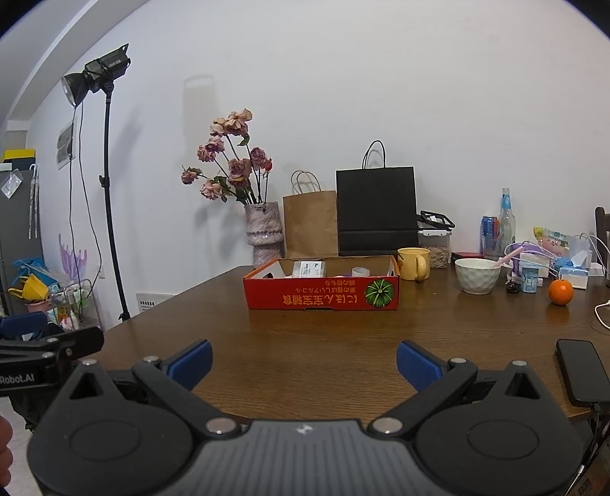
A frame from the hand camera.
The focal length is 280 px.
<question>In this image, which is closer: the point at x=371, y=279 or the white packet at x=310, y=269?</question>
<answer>The point at x=371, y=279.</answer>
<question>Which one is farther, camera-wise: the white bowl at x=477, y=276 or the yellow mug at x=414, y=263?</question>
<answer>The yellow mug.</answer>
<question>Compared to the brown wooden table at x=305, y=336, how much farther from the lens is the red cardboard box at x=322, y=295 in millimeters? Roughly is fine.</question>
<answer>102 mm.</answer>
